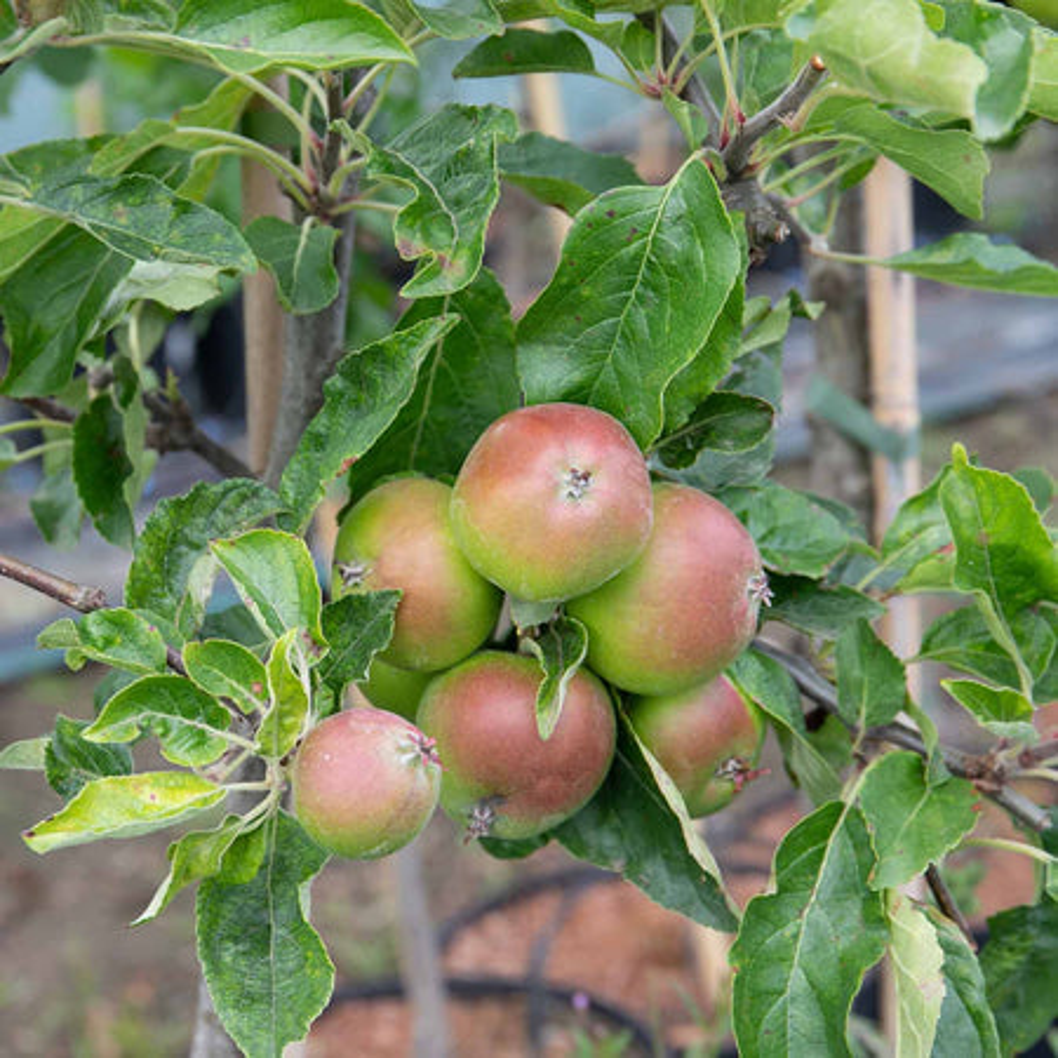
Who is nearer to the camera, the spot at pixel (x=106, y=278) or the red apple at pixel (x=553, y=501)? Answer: the red apple at pixel (x=553, y=501)
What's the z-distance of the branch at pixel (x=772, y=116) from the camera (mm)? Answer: 574 millimetres
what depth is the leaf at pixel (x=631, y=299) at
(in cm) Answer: 57.0 centimetres
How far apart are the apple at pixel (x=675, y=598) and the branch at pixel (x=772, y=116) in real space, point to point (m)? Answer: 0.141 metres
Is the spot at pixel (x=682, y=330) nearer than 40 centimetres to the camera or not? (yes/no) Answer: no
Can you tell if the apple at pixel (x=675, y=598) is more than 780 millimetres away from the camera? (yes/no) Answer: no
